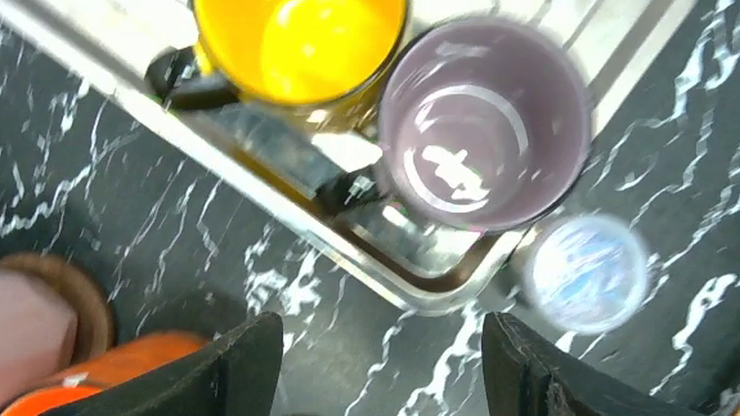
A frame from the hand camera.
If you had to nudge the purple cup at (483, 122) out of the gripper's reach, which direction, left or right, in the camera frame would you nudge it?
right
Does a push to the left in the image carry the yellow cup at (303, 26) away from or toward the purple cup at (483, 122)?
away from
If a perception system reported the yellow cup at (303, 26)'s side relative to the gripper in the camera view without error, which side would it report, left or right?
left
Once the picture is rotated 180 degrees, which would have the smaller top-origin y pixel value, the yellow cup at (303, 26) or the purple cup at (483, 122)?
the purple cup
